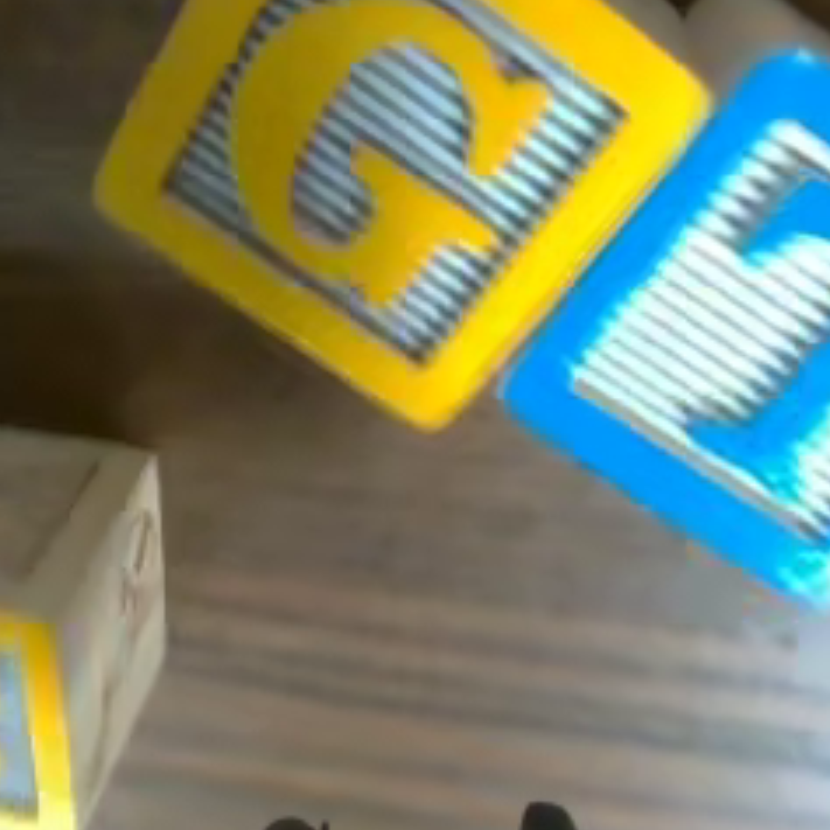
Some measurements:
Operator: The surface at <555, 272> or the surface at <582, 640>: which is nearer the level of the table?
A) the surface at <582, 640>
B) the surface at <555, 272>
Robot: A)
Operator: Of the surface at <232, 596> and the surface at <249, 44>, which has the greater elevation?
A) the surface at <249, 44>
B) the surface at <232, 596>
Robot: A)
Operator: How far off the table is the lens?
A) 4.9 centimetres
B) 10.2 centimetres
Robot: B)
